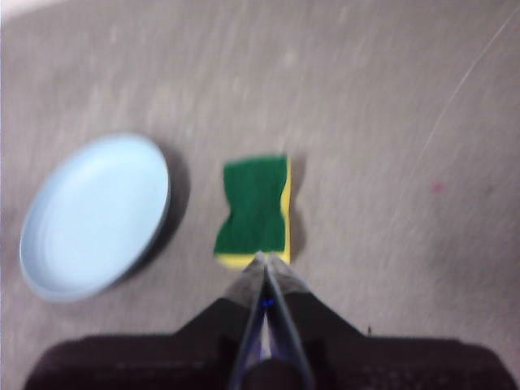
To reach the plate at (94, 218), the hand has to go left.
The approach-axis offset between the TCP and the sponge is 20 centimetres.
Seen from the camera, the plate lies at a depth of 43 centimetres.
